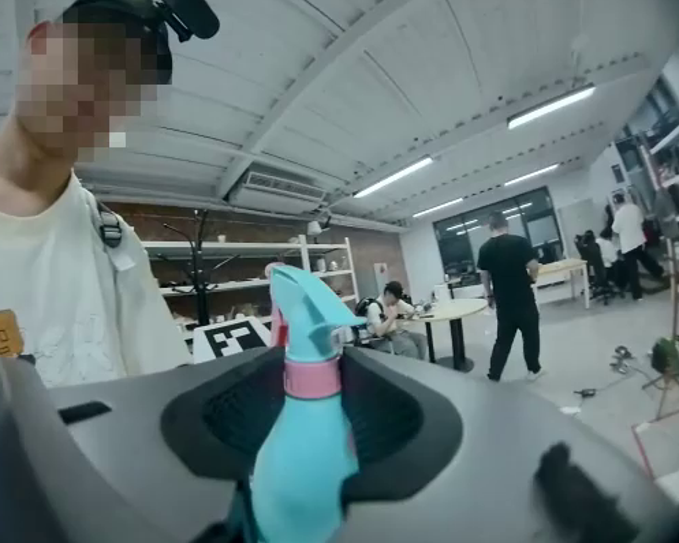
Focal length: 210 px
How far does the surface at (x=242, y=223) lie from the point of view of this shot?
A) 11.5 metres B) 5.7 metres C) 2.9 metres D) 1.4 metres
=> C
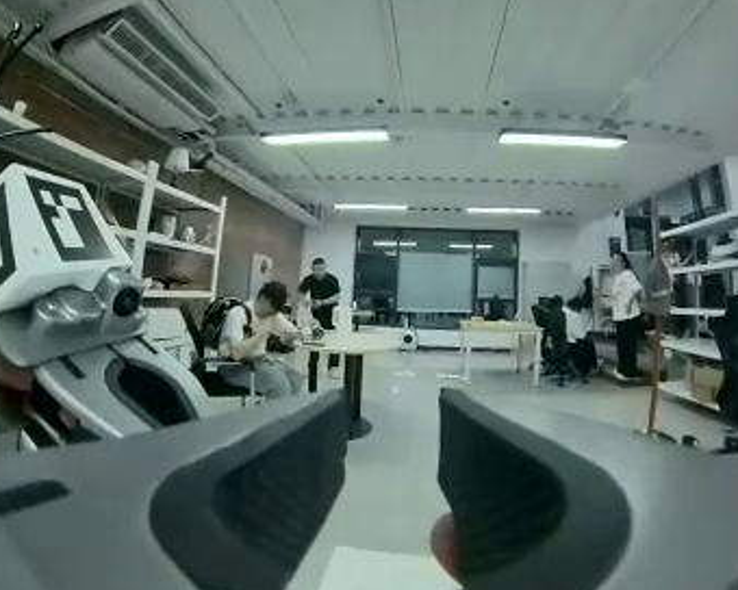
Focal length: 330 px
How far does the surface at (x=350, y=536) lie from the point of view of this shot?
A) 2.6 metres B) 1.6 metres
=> B
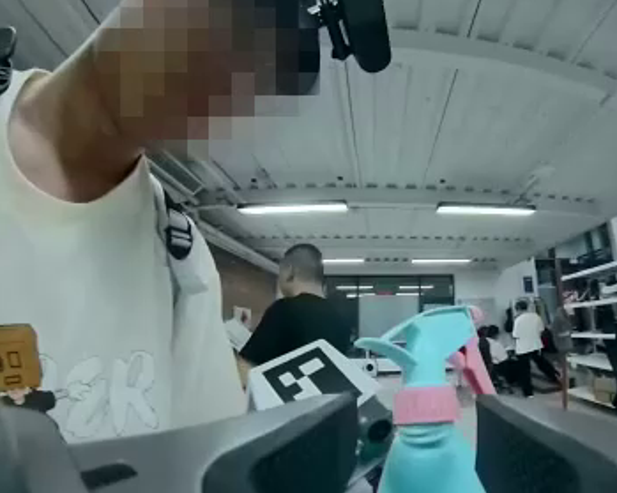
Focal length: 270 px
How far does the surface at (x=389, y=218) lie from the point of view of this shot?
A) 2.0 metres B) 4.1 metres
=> B
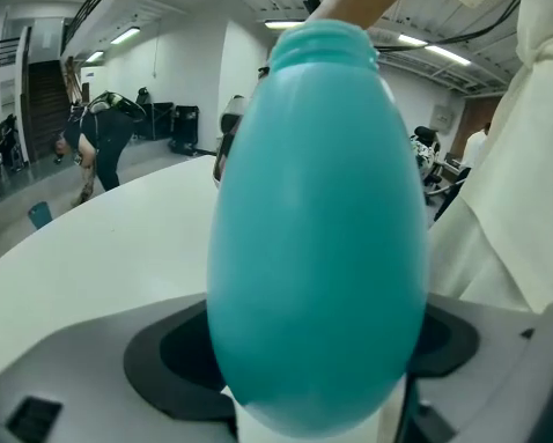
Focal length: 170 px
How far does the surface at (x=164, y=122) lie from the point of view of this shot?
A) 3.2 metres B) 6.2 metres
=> A
